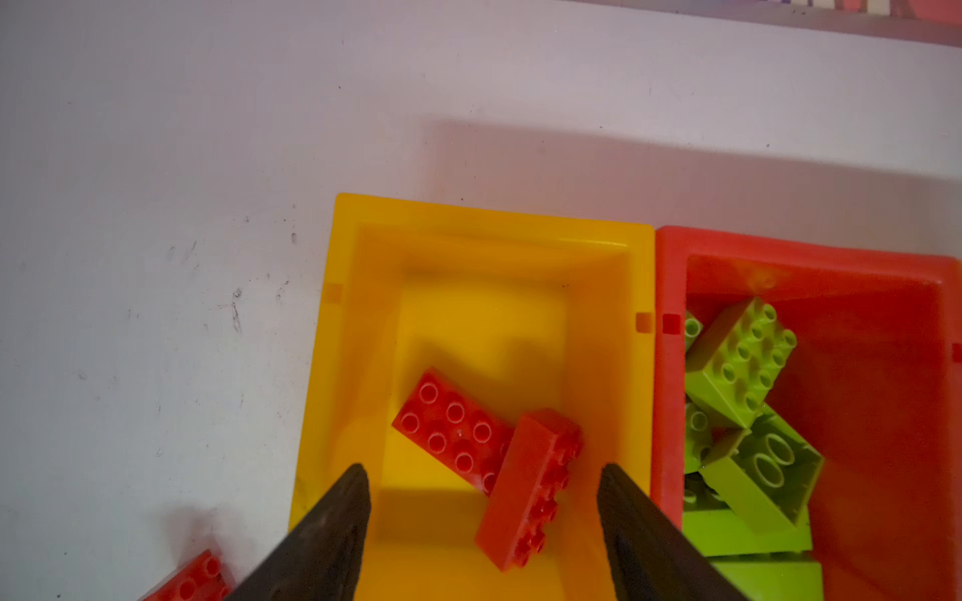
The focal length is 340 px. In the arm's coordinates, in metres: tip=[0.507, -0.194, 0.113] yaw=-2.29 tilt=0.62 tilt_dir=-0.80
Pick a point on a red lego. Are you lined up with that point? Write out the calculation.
Red lego: pixel (546, 445)
Going straight down, the gripper lands at: (471, 426)
Gap right in the picture ~ 0.032 m
Gap up in the picture ~ -0.004 m
Picture right, in the arm's axes = (cos(yaw), sin(yaw)) = (cos(-2.29), sin(-2.29)) = (-0.659, -0.752)
Picture up, in the arm's axes = (-sin(yaw), cos(yaw)) = (0.752, -0.659)
Move = gap right * picture right + gap up * picture up = 0.032 * (-0.659, -0.752) + (-0.004) * (0.752, -0.659) = (-0.024, -0.021) m
Target = tip + move = (0.507, -0.194) + (-0.024, -0.021) = (0.483, -0.215) m
Length of the move = sqrt((-0.024)**2 + (-0.021)**2) = 0.032 m
Lined up (within 0.02 m)? 0.032 >= 0.02, so no
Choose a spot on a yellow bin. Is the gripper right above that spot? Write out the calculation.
Yellow bin: pixel (509, 299)
Going straight down, the gripper lands at: (471, 426)
Gap right in the picture ~ 0.023 m
Gap up in the picture ~ 0.063 m
Picture right, in the arm's axes = (cos(yaw), sin(yaw)) = (cos(-2.29), sin(-2.29)) = (-0.659, -0.752)
Picture up, in the arm's axes = (-sin(yaw), cos(yaw)) = (0.752, -0.659)
Move = gap right * picture right + gap up * picture up = 0.023 * (-0.659, -0.752) + 0.063 * (0.752, -0.659) = (0.032, -0.059) m
Target = tip + move = (0.507, -0.194) + (0.032, -0.059) = (0.539, -0.253) m
Length of the move = sqrt(0.032**2 + (-0.059)**2) = 0.067 m
Lined up (within 0.02 m)? 0.067 >= 0.02, so no
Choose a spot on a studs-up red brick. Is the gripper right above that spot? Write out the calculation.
Studs-up red brick: pixel (198, 583)
Going straight down, the gripper lands at: (471, 426)
Gap right in the picture ~ -0.134 m
Gap up in the picture ~ -0.070 m
Picture right, in the arm's axes = (cos(yaw), sin(yaw)) = (cos(-2.29), sin(-2.29)) = (-0.659, -0.752)
Picture up, in the arm's axes = (-sin(yaw), cos(yaw)) = (0.752, -0.659)
Move = gap right * picture right + gap up * picture up = -0.134 * (-0.659, -0.752) + (-0.070) * (0.752, -0.659) = (0.036, 0.147) m
Target = tip + move = (0.507, -0.194) + (0.036, 0.147) = (0.543, -0.047) m
Length of the move = sqrt(0.036**2 + 0.147**2) = 0.151 m
Lined up (within 0.02 m)? 0.151 >= 0.02, so no
